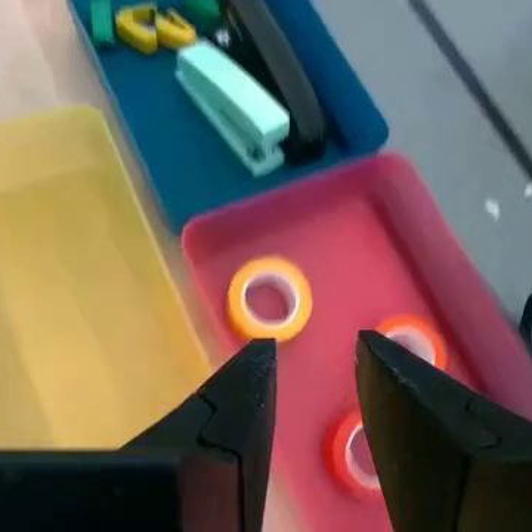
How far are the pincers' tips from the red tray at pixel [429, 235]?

0.286 m

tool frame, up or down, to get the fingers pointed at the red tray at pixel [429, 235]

down

